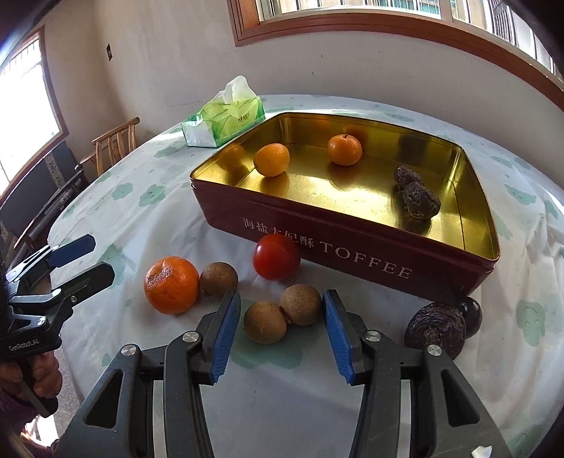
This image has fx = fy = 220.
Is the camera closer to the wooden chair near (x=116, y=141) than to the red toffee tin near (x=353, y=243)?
no
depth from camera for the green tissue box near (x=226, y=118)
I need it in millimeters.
303 mm
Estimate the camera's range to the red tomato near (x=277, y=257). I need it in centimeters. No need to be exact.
13 cm
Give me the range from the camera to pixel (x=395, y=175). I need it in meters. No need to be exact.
0.19 m
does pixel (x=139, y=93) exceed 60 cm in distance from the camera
yes
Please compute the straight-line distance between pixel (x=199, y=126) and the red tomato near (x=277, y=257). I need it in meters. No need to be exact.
0.29 m
